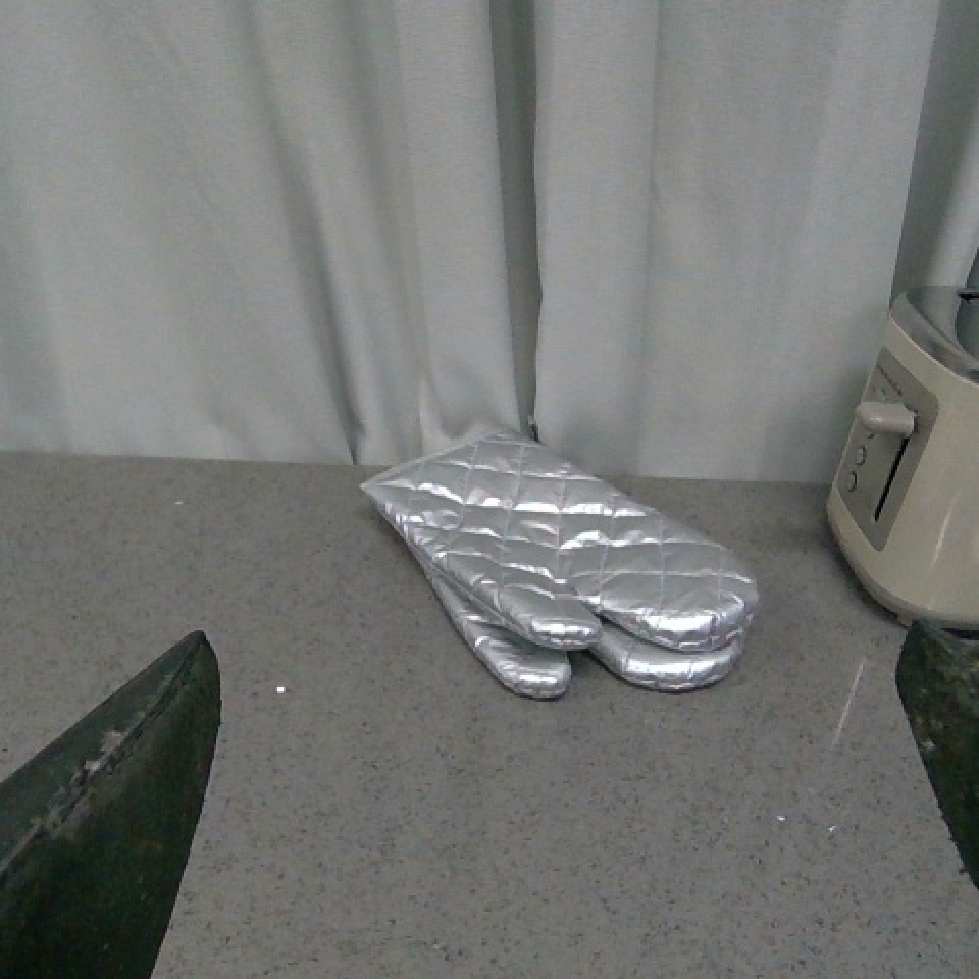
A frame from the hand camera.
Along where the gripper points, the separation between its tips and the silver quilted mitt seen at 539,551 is 0.368m.
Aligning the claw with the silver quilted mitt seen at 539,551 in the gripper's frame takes 0.034m right and 0.229m down.
